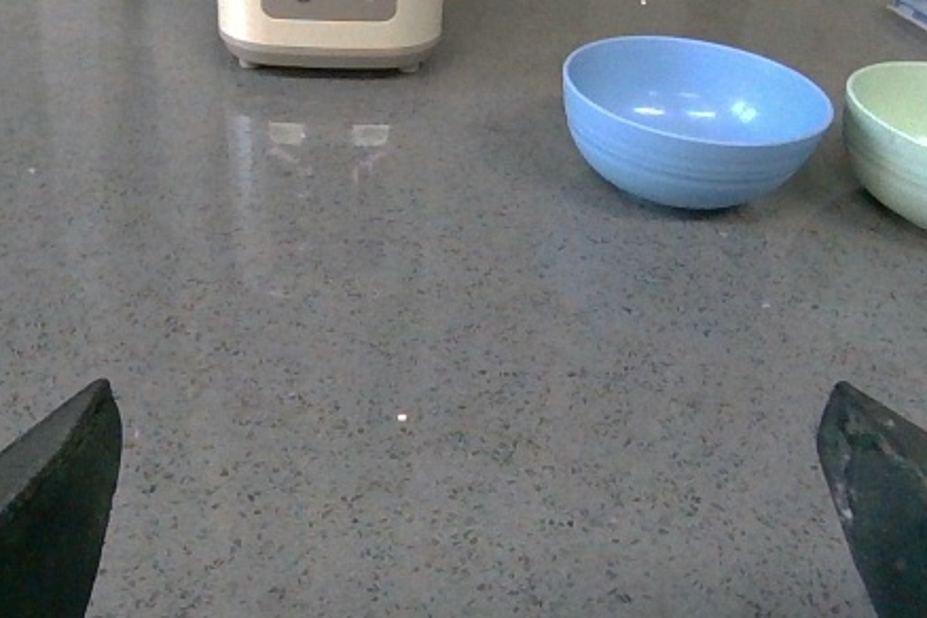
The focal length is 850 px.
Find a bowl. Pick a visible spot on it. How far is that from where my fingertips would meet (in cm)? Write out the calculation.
Where the fingertips would meet: at (454, 412), depth ≈ 10.2 cm
Bowl: at (707, 96), depth ≈ 48.3 cm
Forward = object depth - fingertip depth = 48.3 - 10.2 = 38.1 cm
Right of the fingertips ≈ 17.9 cm
Down from the fingertips ≈ -10.1 cm
Total distance = √(forward² + right² + down²) = √(38.1² + 17.9² + (-10.1)²) = 43.3 cm
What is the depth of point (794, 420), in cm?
31.2
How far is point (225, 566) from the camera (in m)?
0.251
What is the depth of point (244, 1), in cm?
52.8
